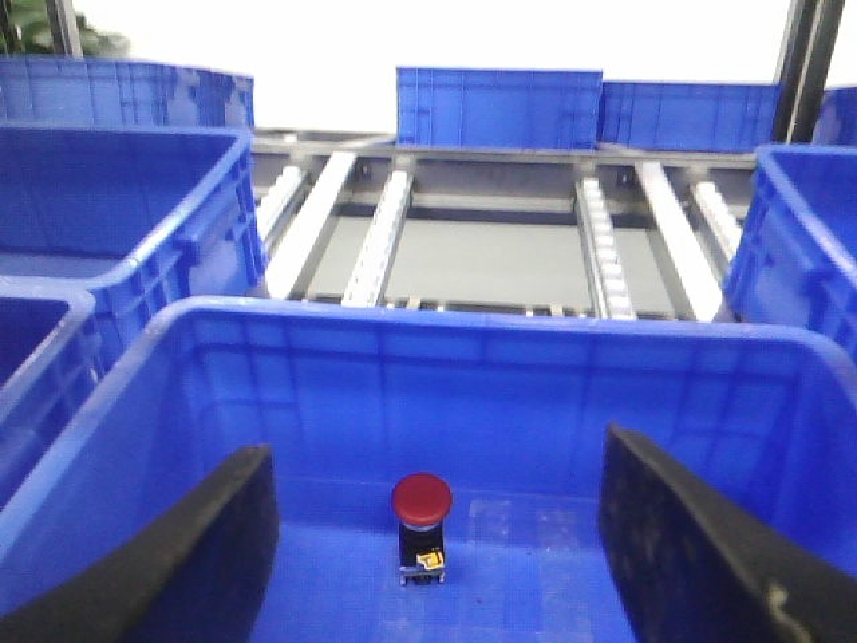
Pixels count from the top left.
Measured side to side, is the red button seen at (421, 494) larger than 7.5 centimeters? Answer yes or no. No
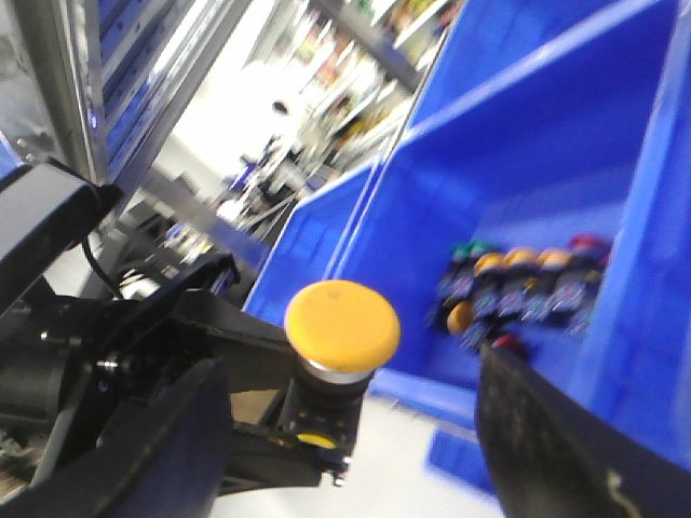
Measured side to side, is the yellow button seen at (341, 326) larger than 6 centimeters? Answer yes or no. No
